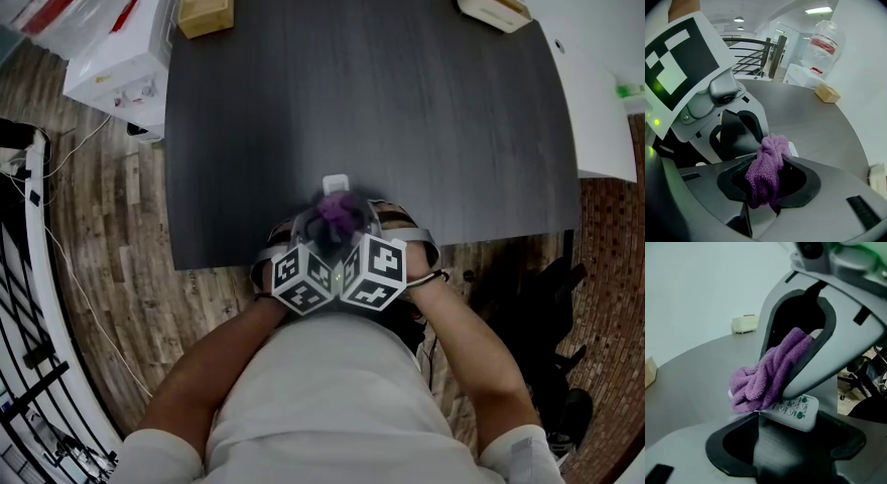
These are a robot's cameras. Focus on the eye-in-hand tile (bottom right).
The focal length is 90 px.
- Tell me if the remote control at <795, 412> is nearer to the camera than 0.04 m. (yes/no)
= no
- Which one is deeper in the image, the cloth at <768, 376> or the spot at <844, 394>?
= spot at <844, 394>
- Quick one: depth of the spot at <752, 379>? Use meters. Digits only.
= 0.087
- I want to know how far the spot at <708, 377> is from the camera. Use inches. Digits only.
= 8.3
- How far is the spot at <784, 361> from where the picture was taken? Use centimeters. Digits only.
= 8.0
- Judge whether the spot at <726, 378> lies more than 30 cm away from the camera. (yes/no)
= no
